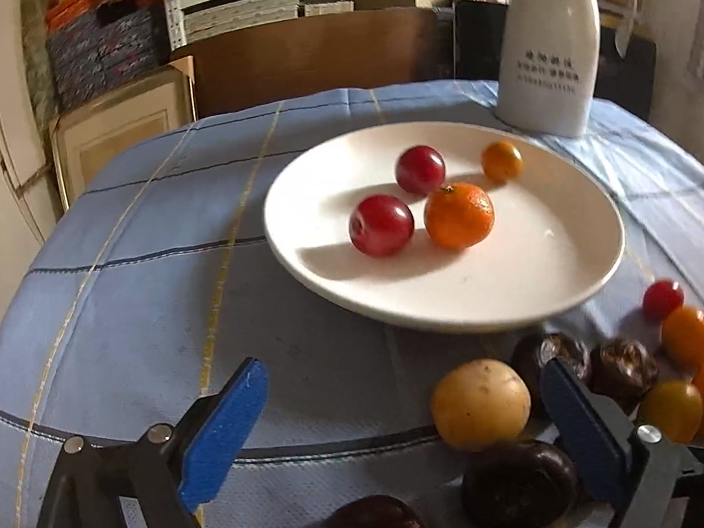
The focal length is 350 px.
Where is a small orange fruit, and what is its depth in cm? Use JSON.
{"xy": [501, 161], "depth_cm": 28.0}
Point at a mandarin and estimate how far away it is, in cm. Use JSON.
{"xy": [458, 214], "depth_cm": 20.6}
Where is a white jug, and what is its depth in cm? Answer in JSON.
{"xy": [550, 41], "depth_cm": 33.7}
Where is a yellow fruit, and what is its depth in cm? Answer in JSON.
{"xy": [480, 403], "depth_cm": 12.7}
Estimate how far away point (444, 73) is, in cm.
108.1
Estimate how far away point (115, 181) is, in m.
0.351
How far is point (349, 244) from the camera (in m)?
0.235
